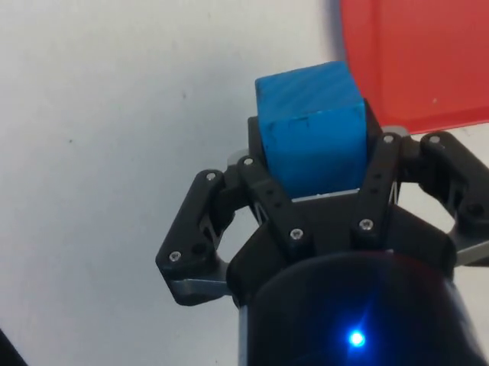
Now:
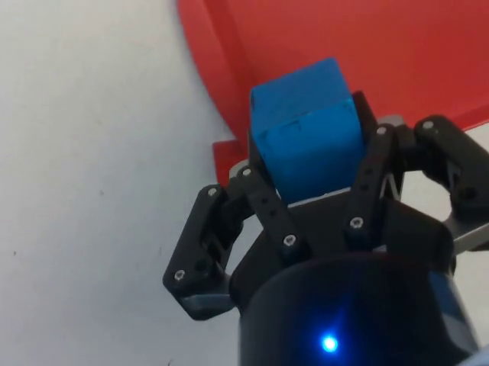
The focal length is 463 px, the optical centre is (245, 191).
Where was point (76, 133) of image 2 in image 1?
[175, 35]
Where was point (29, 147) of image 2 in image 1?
[121, 38]
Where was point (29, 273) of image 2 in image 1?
[71, 178]
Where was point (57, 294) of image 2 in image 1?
[92, 208]
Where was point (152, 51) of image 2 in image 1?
out of view
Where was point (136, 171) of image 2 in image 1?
[219, 92]
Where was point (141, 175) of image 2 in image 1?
[223, 97]
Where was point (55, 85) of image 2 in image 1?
out of view
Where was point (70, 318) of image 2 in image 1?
[96, 237]
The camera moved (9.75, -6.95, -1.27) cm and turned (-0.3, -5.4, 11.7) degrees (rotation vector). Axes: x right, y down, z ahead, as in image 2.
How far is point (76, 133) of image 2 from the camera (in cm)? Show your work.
Same point in image 1: (175, 35)
Lens distortion: small
Corrected for the turn = (175, 35) rotated by (0.3, 5.4, -11.7) degrees = (189, 47)
Disparity in x = 189 - 76 = 113 px
Pixels from centre = 189 - 245 = -56 px
Depth = (focal length × move right - pixels from centre × move ahead) / disparity = (463 × 9.75 - (-56) × (-1.27)) / 113 = (4514.25 - 71.12) / 113 = 4443.13 / 113 = 39.3 cm
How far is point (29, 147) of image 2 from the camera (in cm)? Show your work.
Same point in image 1: (121, 38)
Lens distortion: small
Corrected for the turn = (121, 38) rotated by (0.3, 5.4, -11.7) degrees = (138, 62)
Disparity in x = 138 - 29 = 109 px
Pixels from centre = 138 - 245 = -107 px
Depth = (focal length × move right - pixels from centre × move ahead) / disparity = (463 × 9.75 - (-107) × (-1.27)) / 109 = (4514.25 - 135.89) / 109 = 4378.36 / 109 = 40.2 cm
